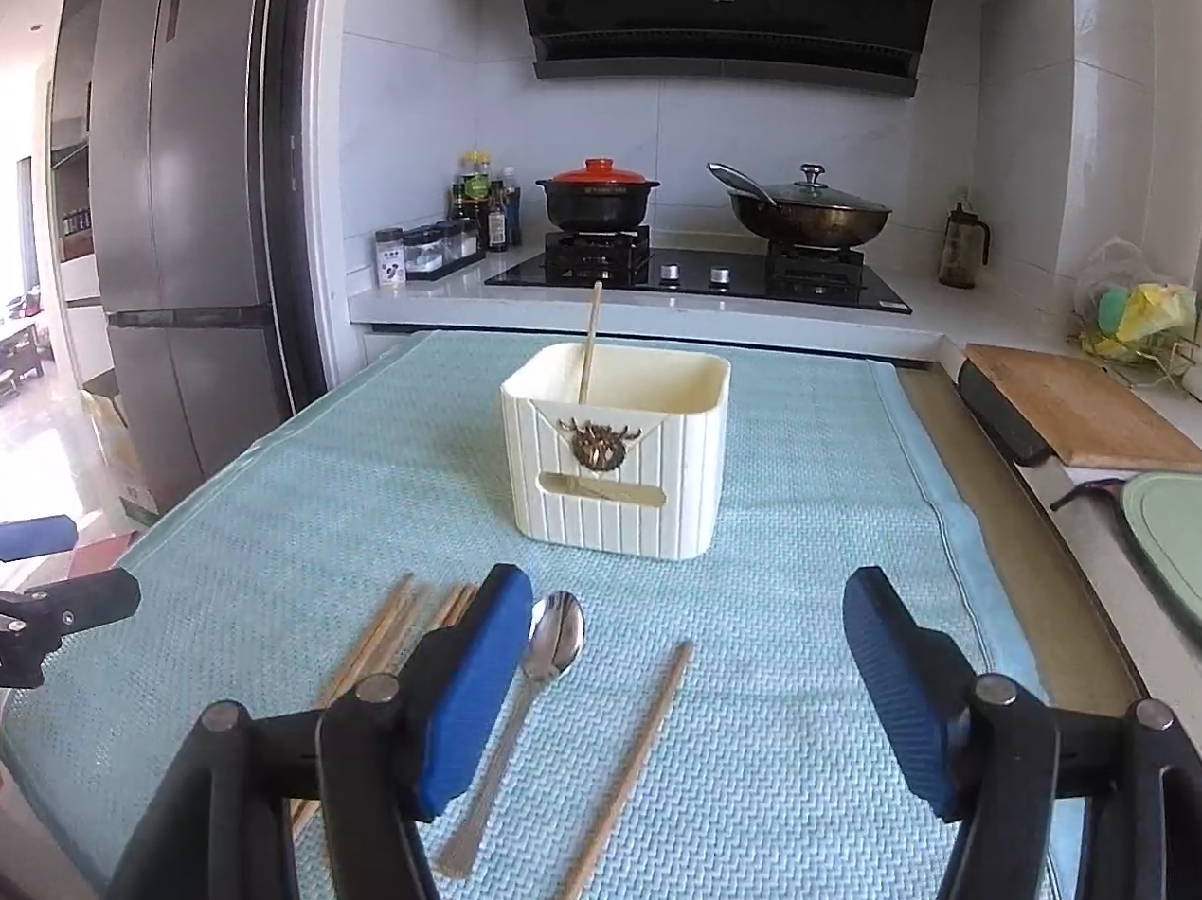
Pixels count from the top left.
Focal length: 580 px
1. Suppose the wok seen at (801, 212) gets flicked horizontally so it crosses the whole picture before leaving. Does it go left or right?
left
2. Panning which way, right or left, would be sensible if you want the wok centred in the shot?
right
